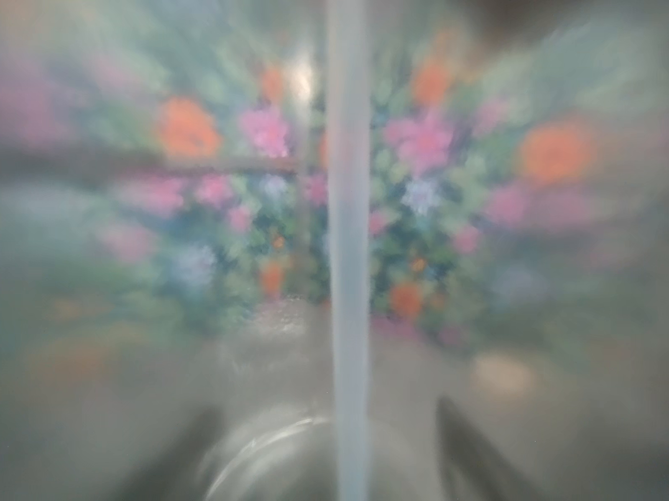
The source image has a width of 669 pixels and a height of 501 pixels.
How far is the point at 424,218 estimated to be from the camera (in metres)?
0.671

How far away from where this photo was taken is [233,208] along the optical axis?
662 millimetres

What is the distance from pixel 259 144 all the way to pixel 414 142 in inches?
14.54

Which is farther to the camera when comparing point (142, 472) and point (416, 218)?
point (416, 218)

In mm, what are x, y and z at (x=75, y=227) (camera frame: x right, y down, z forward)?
(-409, -35, 447)

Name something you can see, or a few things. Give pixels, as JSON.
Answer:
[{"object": "whitish dip tube", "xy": [347, 261]}]

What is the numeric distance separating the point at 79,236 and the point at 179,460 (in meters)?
0.540

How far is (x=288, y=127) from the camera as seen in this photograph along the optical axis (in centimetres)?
73.4

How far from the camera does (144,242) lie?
53.0 centimetres

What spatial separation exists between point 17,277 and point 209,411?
51.5cm

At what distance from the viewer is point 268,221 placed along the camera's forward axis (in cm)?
75.2

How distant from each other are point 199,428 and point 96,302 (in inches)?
21.66

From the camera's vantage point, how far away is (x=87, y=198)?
0.450 metres

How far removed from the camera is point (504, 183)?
1.886ft

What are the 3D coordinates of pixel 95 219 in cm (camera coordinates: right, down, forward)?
(-39.2, -4.8, 46.5)

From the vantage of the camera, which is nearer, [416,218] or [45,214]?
[45,214]

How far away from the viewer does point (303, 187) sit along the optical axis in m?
0.823

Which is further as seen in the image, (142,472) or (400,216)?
(400,216)
